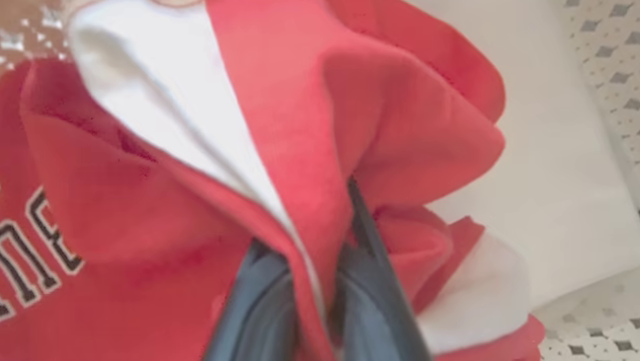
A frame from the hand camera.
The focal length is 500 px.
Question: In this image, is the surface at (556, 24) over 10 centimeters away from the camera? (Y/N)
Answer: Y

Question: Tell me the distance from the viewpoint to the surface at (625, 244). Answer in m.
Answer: about 0.214 meters

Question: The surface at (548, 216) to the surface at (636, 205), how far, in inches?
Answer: about 1.6 inches

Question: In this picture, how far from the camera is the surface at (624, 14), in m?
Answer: about 0.170 meters

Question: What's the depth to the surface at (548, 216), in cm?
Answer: about 20.9 centimeters

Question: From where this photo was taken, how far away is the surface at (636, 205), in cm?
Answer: about 20.9 centimeters

